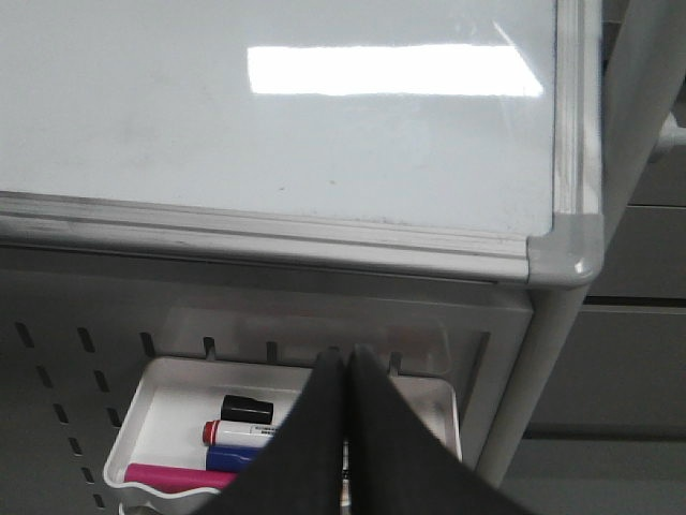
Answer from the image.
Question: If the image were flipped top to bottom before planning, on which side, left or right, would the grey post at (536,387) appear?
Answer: right

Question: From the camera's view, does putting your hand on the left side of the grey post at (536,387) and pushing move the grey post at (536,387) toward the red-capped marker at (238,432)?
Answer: no

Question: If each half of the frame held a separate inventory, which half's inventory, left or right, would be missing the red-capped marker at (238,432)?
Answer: right

